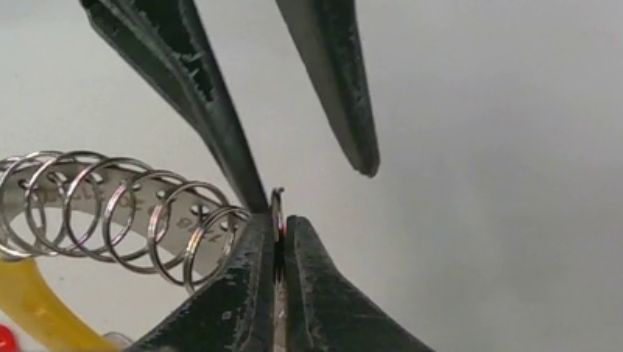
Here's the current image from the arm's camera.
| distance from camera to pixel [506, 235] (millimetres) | 341 |
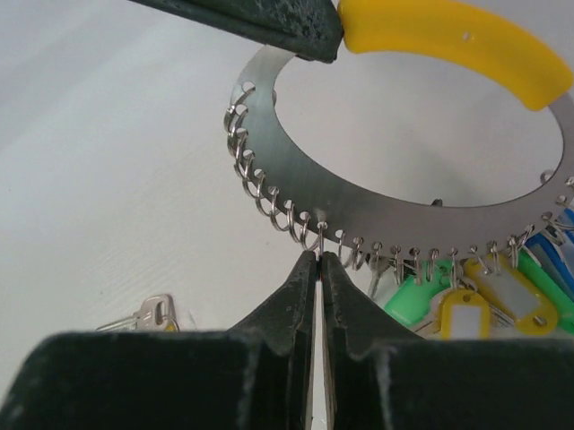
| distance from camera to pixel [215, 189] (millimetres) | 264 |
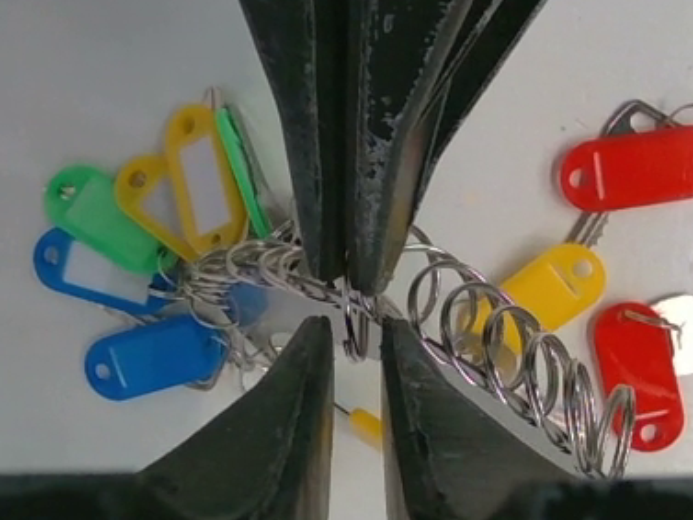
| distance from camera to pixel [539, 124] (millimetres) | 244 |
